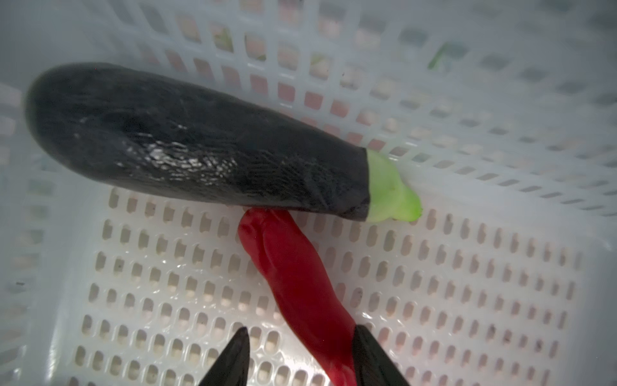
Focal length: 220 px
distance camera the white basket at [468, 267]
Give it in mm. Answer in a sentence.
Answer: From where the picture was taken, the white basket at [468, 267] is about 119 millimeters away.
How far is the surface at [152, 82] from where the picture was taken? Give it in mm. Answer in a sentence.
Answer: In camera coordinates, the surface at [152, 82] has a depth of 77 millimeters.
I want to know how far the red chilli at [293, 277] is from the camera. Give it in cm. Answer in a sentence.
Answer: In this image, the depth of the red chilli at [293, 277] is roughly 9.7 centimeters.
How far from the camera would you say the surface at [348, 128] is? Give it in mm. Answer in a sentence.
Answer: The distance from the camera to the surface at [348, 128] is 94 millimeters.
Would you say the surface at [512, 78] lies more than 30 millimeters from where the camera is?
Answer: Yes.
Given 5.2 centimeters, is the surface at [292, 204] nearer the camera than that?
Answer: No.
